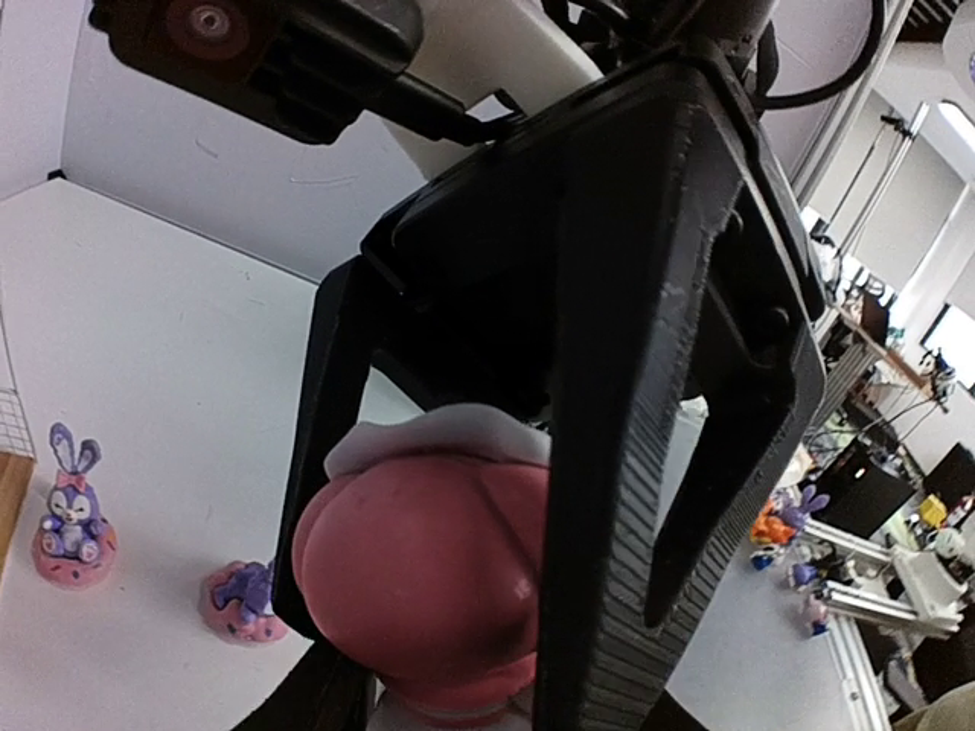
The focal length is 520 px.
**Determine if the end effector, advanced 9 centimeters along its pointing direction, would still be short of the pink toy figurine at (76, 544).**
Yes.

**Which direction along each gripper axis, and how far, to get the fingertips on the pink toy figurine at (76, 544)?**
Left by 25.6 centimeters / down by 13.0 centimeters / forward by 11.5 centimeters.

